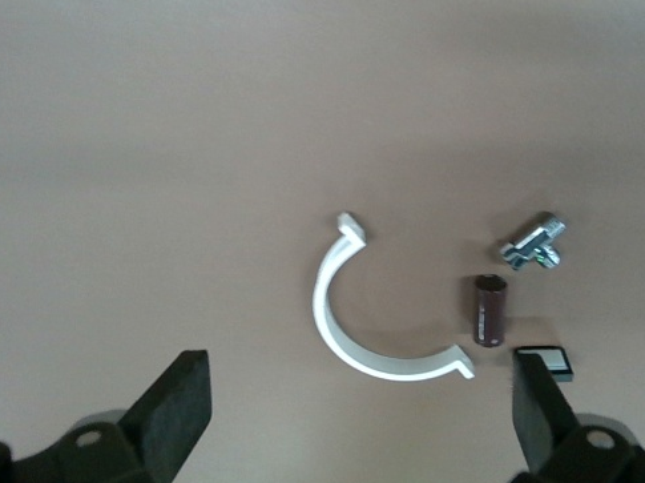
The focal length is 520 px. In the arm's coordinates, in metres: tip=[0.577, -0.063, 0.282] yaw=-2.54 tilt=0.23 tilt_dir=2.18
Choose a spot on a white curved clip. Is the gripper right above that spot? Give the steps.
White curved clip: at (452, 359)
Spot straight below the gripper: (380, 156)
Gap right in the picture ≈ 0.064 m
Gap up in the picture ≈ -0.199 m
Picture right, in the arm's axes = (cos(yaw), sin(yaw)) = (cos(-2.54), sin(-2.54)) = (-0.824, -0.566)
Picture up, in the arm's axes = (-sin(yaw), cos(yaw)) = (0.566, -0.824)
Move = gap right * picture right + gap up * picture up = 0.064 * (-0.824, -0.566) + (-0.199) * (0.566, -0.824) = (-0.165, 0.128) m
New position = tip + move = (0.577, -0.063) + (-0.165, 0.128) = (0.412, 0.065) m
Length of the move = sqrt((-0.165)^2 + 0.128^2) = 0.209 m
Lined up (within 0.02 m)? 0.209 >= 0.02, so no
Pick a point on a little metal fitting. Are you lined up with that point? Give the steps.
Little metal fitting: at (536, 248)
Spot straight below the gripper: (380, 156)
Gap right in the picture ≈ 0.134 m
Gap up in the picture ≈ -0.081 m
Picture right, in the arm's axes = (cos(yaw), sin(yaw)) = (cos(-2.54), sin(-2.54)) = (-0.824, -0.566)
Picture up, in the arm's axes = (-sin(yaw), cos(yaw)) = (0.566, -0.824)
Move = gap right * picture right + gap up * picture up = 0.134 * (-0.824, -0.566) + (-0.081) * (0.566, -0.824) = (-0.156, -0.009) m
New position = tip + move = (0.577, -0.063) + (-0.156, -0.009) = (0.421, -0.072) m
Length of the move = sqrt((-0.156)^2 + (-0.009)^2) = 0.156 m
Lined up (within 0.02 m)? 0.156 >= 0.02, so no
